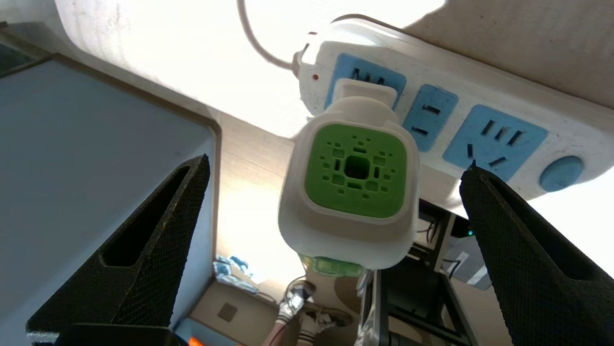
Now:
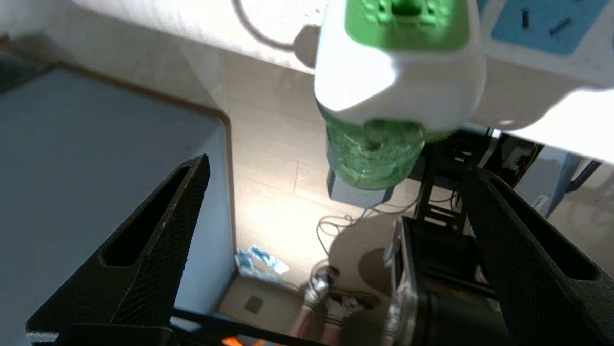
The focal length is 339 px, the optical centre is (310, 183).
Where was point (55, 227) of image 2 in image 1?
[33, 223]
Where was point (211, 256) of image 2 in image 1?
[189, 262]
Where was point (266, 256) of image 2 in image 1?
[244, 265]
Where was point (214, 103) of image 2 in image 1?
[207, 112]
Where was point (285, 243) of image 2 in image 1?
[264, 254]
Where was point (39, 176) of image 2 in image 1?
[22, 169]
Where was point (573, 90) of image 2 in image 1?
hidden
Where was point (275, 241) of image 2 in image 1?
[254, 251]
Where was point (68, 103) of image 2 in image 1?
[60, 97]
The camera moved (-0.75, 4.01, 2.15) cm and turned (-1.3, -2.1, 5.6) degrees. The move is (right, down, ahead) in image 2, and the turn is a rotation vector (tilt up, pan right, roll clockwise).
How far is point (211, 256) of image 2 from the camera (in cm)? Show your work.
In image 1: (189, 262)
Lens distortion: small
Without the rotation = (189, 262) rotated by (1.3, 2.1, -5.6) degrees = (211, 264)
Disparity in y = 264 - 256 = 8 px, too small to triangulate
Estimated depth ≈ 166.3 cm
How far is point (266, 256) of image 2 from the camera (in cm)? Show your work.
In image 1: (244, 265)
Lens distortion: small
Without the rotation = (244, 265) rotated by (1.3, 2.1, -5.6) degrees = (265, 262)
Disparity in y = 262 - 256 = 6 px, too small to triangulate
Estimated depth ≈ 192.9 cm
